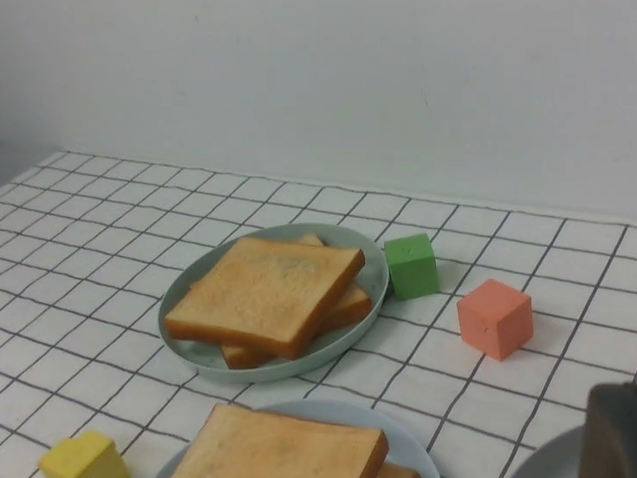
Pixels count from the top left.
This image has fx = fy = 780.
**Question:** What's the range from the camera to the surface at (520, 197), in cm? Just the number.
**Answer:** 66.7

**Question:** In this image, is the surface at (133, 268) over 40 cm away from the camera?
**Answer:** Yep.

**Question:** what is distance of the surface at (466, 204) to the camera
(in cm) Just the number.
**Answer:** 69.8

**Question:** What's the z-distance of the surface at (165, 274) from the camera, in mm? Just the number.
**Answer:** 710

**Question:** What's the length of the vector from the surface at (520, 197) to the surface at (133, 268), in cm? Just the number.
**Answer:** 35.4

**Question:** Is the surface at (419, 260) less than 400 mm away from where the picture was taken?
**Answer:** Nope.

